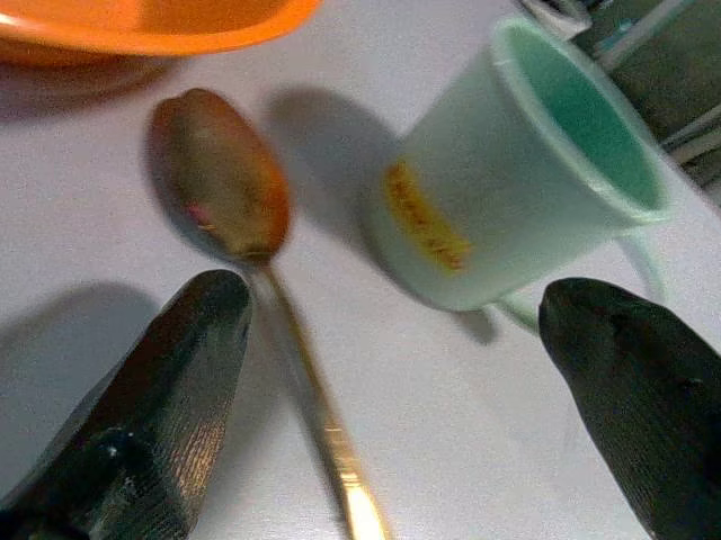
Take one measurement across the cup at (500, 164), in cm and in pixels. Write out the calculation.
Real size: about 6.6 cm
Endpoints: (458, 78), (553, 270)
Size in the image = sqrt((553 - 458)^2 + (270 - 78)^2) = 214 px
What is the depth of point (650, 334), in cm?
7.1
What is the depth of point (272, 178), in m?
0.144
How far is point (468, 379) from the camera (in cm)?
15.2
